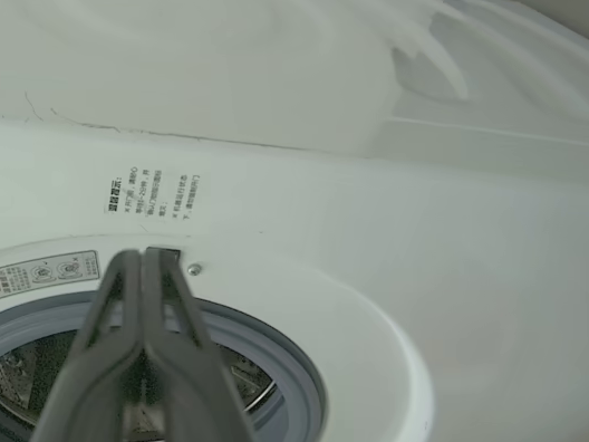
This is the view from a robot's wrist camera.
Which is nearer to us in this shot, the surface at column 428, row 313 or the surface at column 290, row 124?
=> the surface at column 290, row 124
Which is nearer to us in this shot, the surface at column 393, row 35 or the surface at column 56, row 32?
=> the surface at column 56, row 32
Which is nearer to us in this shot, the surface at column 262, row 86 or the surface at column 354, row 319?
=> the surface at column 262, row 86
